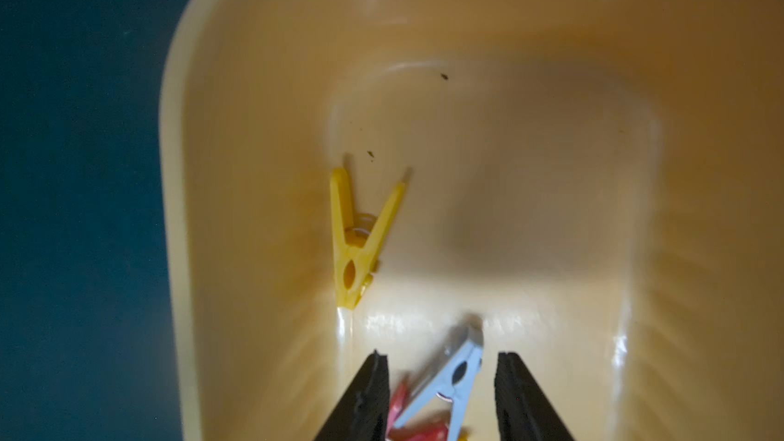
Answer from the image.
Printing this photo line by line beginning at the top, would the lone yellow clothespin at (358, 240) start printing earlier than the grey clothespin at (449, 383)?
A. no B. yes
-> B. yes
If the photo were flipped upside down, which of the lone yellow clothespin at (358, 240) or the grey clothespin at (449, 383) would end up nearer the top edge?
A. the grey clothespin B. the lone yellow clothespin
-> A. the grey clothespin
